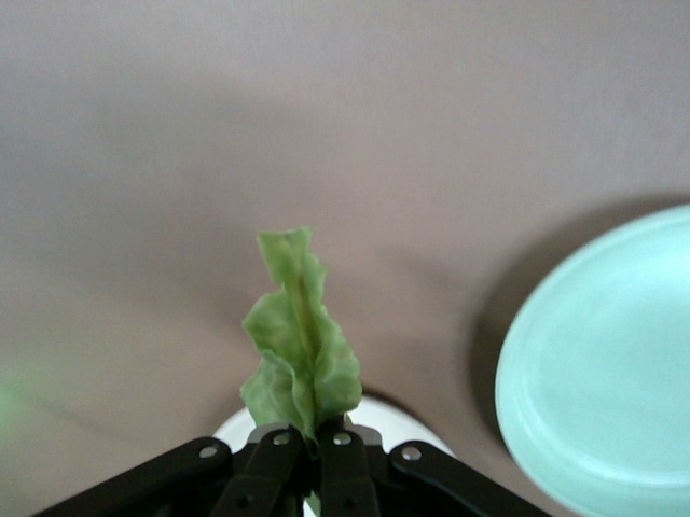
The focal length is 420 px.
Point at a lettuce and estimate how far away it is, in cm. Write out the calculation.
Pixel: (300, 346)
Opposite edges: (301, 228), (301, 433)
Size in the image = 433 − 228 = 205 px
Actual size ≈ 6.6 cm
Depth = focal length × actual size ÷ size in the image = 420 × 6.6 ÷ 205 = 13.5 cm
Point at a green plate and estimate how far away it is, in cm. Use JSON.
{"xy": [604, 378], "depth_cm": 23.1}
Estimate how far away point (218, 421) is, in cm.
30.4
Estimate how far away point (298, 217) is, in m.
0.247
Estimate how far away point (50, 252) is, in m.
0.285
